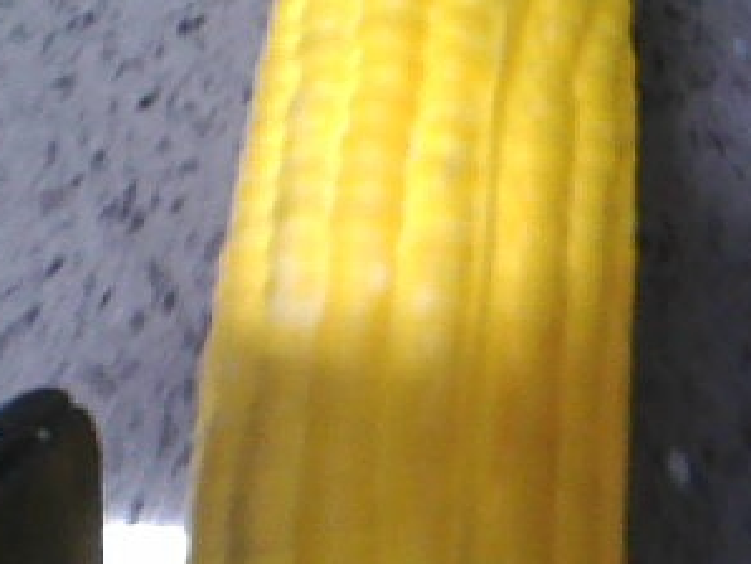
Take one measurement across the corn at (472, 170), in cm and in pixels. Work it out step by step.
Actual span ≈ 4.6 cm
Endpoints: (245, 151), (634, 185)
Span in the image = √((634 − 245)² + (185 − 151)²) = 390 px
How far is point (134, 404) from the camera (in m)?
0.174
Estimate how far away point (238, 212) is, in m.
0.143
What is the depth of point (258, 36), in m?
0.180
